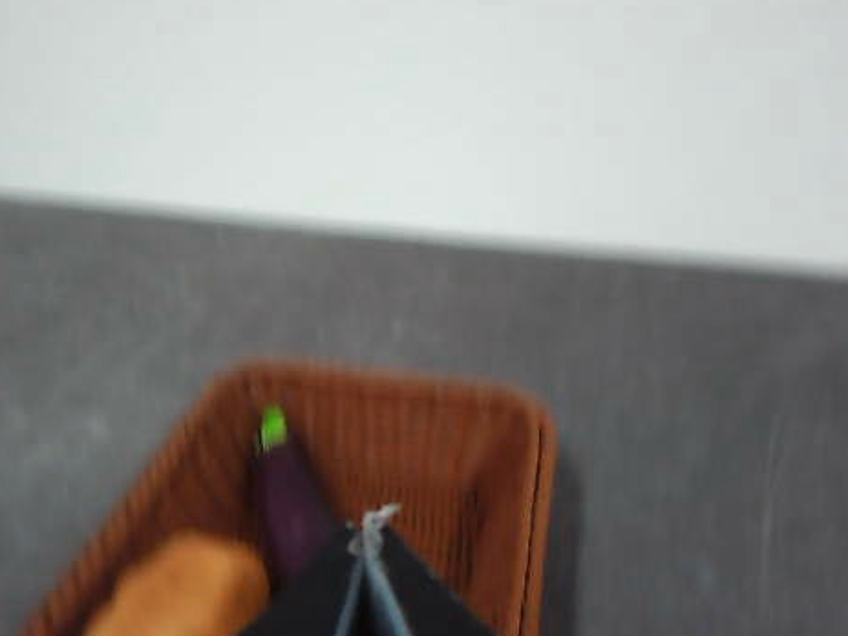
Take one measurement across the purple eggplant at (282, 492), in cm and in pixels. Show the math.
Real span ≈ 3.2 cm
Endpoints: (256, 502), (316, 480)
Span in the image = √((316 − 256)² + (502 − 480)²) = 64 px
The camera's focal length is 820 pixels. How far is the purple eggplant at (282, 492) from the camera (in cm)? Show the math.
Depth = focal length × real span ÷ span in the image = 820 × 3.2 ÷ 64 = 41.0 cm
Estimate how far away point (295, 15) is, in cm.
70.1
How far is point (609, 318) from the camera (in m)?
0.657
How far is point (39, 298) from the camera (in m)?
0.671
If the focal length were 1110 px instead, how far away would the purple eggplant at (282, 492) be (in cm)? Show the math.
Depth = focal length × real span ÷ span in the image = 1110 × 3.2 ÷ 64 = 55.5 cm
